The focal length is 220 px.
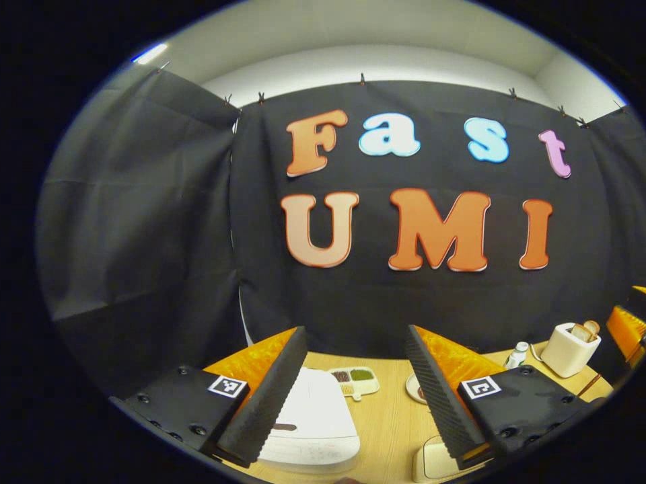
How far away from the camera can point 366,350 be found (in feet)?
2.640

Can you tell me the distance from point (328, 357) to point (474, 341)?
0.607m

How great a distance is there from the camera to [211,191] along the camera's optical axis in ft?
2.707

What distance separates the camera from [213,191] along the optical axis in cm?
83.7

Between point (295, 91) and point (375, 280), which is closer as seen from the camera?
point (375, 280)

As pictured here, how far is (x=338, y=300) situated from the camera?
82.7 cm

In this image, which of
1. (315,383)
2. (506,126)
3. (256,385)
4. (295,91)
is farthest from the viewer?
(295,91)

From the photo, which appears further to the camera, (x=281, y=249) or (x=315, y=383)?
(x=281, y=249)

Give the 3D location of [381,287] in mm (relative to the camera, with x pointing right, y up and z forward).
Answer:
(212, -192, 758)

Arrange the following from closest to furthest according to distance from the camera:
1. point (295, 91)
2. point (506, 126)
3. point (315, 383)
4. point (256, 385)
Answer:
point (256, 385)
point (315, 383)
point (506, 126)
point (295, 91)

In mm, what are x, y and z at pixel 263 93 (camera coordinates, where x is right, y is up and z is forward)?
(-394, 970, 936)

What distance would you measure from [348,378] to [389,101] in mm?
1228

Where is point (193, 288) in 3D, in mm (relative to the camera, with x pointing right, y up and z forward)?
(-506, -196, 703)

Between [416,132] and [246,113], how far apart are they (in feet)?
2.929

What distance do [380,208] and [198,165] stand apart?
77.4 cm

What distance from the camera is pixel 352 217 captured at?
0.779 meters

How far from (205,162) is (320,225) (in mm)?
606

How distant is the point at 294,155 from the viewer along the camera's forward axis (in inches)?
33.87

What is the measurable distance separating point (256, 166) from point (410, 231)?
0.755 m

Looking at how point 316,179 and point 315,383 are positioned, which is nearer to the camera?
point 315,383

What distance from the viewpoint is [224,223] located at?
0.905 metres

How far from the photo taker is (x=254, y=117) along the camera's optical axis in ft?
3.011

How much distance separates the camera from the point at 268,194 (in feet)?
3.066
